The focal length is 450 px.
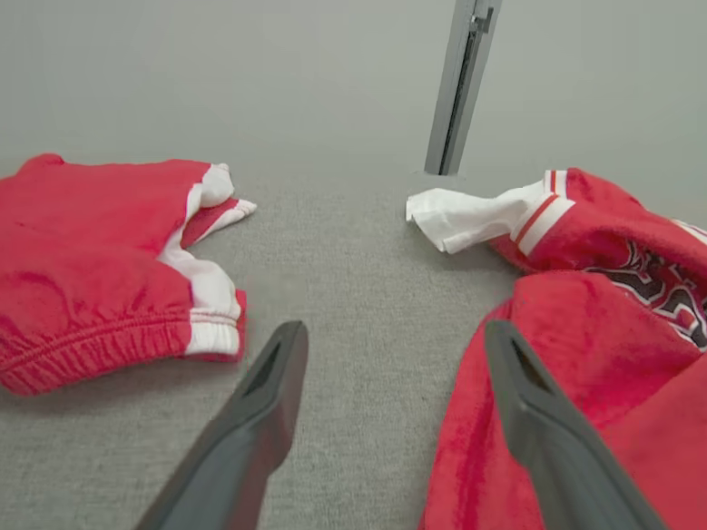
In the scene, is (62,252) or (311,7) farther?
(311,7)

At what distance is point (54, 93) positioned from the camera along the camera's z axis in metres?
0.723

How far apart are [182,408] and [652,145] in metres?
0.970

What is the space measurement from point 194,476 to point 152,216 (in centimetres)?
24.0

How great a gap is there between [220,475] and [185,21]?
75.4 centimetres

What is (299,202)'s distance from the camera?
1.208ft

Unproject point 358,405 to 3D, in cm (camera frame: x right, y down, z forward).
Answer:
(0.2, 6.4, 19.7)

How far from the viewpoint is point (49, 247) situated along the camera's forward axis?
20.8 centimetres

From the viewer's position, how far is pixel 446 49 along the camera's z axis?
72.0 centimetres

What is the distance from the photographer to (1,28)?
2.204ft

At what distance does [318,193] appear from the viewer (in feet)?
1.277

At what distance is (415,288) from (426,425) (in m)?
0.100

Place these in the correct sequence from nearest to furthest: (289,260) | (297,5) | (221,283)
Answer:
(221,283) → (289,260) → (297,5)

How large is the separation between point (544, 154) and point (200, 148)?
0.616 meters

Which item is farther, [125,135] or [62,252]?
[125,135]

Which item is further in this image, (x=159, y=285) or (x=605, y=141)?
(x=605, y=141)

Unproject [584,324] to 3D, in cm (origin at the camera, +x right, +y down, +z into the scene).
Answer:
(11.9, 3.0, 21.3)

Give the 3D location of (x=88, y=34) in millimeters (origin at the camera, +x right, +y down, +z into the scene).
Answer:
(-372, -325, 683)

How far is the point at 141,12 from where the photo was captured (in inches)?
26.48

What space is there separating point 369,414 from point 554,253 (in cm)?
14.1

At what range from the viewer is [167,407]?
0.629 feet

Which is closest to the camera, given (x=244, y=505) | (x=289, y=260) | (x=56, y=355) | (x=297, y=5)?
(x=244, y=505)

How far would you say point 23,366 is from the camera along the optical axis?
168 mm
